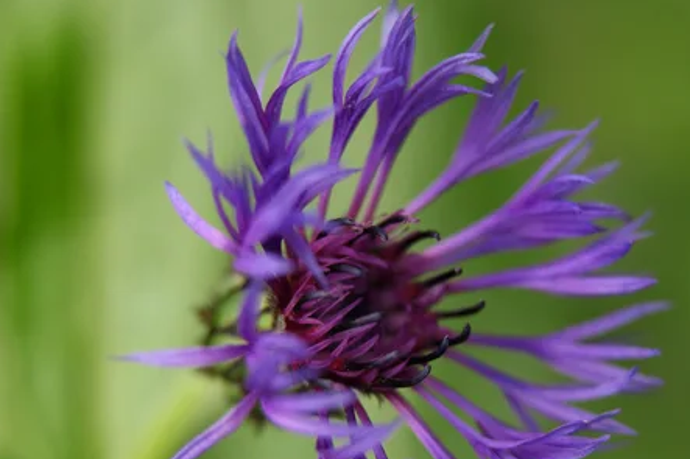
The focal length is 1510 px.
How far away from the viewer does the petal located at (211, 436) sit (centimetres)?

12cm

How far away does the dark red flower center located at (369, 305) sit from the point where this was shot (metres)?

0.14m

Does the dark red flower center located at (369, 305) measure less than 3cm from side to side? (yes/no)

yes

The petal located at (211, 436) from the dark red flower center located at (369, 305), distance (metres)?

0.03m

